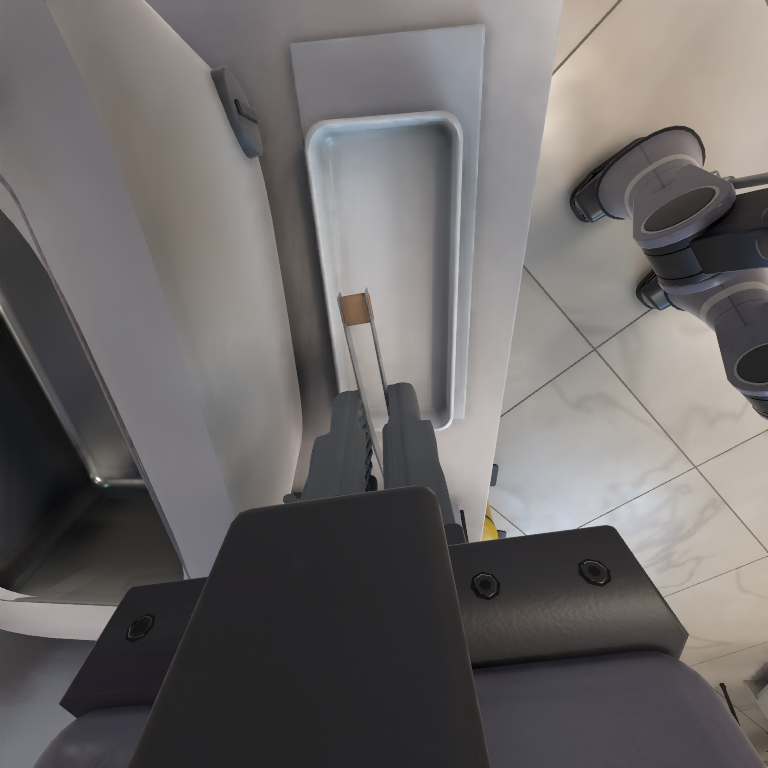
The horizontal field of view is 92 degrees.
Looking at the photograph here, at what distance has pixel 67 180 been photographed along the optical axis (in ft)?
0.313

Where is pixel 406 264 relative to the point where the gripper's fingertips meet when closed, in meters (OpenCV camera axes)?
(0.016, -0.090, 0.080)

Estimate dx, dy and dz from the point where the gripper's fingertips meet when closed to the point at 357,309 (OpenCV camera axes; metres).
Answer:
(-0.007, -0.040, -0.025)

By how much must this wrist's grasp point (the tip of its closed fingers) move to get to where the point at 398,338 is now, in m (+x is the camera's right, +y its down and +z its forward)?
(0.012, -0.045, 0.105)

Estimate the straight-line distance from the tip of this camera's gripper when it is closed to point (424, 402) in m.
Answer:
0.134

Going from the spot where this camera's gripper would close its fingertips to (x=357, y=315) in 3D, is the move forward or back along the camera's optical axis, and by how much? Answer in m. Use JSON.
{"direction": "back", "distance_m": 0.024}

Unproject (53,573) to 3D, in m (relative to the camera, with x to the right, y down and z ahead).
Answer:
(-0.187, 0.107, 0.209)

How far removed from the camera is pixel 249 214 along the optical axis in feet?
0.579

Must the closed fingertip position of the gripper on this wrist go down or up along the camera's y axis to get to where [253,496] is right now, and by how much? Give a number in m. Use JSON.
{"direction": "down", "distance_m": 0.039}

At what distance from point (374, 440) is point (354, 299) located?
0.061 metres

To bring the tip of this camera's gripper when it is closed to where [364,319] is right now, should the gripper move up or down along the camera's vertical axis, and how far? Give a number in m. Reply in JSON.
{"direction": "up", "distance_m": 0.036}

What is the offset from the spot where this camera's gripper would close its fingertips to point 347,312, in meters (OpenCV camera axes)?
(-0.011, -0.039, -0.025)

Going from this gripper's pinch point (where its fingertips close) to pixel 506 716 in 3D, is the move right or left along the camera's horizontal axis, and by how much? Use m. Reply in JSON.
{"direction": "right", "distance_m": 0.017}

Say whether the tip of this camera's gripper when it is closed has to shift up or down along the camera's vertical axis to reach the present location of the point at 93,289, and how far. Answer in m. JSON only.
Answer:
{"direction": "up", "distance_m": 0.041}

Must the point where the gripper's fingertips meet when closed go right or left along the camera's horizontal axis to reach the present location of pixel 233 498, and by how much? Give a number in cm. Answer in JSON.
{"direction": "left", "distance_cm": 5.9}

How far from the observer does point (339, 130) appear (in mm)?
199

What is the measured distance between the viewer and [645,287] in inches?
36.56

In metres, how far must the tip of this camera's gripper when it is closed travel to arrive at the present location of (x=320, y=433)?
0.170
